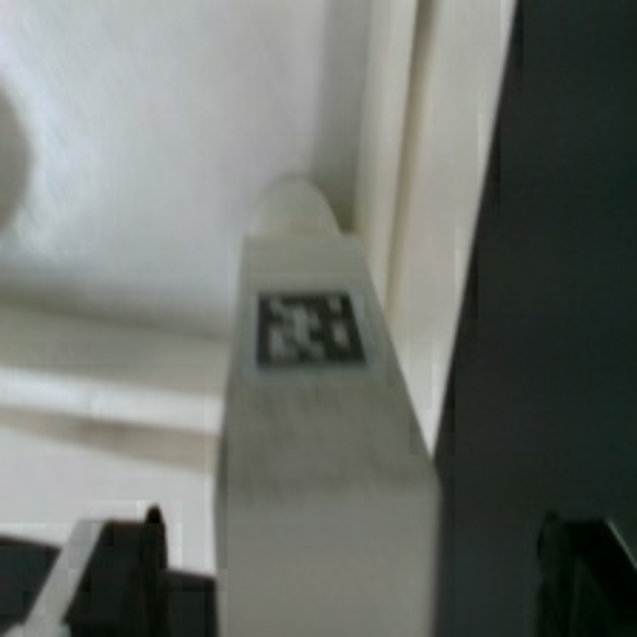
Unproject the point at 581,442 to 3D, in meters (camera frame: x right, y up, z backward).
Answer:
(0.105, -0.029, -0.183)

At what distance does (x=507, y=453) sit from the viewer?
18.0 cm

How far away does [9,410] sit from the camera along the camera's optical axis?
126 millimetres

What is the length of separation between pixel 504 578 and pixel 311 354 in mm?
147

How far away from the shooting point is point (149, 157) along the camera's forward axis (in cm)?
14.0

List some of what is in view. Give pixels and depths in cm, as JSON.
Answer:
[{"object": "leg", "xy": [319, 427], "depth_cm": 7.1}]

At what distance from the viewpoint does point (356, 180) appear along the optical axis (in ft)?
0.490

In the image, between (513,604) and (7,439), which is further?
(513,604)

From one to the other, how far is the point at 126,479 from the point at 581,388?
0.167 meters

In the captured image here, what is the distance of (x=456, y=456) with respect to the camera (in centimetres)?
17.7

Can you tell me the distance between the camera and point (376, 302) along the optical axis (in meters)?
0.097

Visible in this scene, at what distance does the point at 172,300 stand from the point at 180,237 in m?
0.012

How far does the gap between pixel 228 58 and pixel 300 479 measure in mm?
96

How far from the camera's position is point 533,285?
167mm

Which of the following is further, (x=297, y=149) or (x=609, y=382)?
(x=609, y=382)

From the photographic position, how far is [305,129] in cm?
14.4

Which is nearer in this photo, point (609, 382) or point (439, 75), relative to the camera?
point (439, 75)

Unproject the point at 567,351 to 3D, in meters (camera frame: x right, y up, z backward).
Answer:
(0.094, -0.008, -0.174)
